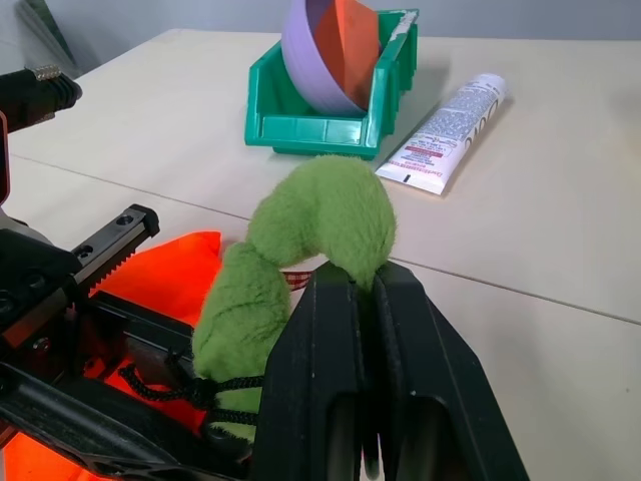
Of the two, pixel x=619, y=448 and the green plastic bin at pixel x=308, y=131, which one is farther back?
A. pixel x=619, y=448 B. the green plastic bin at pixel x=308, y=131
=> B. the green plastic bin at pixel x=308, y=131
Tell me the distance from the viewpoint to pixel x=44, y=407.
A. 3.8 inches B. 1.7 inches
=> A. 3.8 inches
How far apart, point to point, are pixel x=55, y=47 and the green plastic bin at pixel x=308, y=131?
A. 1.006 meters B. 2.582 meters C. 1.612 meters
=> A. 1.006 meters
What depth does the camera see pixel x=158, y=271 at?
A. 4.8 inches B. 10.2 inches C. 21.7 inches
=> B. 10.2 inches
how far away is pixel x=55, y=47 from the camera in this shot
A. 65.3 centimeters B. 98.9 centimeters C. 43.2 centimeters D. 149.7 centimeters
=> B. 98.9 centimeters
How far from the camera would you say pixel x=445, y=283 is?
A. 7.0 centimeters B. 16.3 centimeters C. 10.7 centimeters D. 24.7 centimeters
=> D. 24.7 centimeters
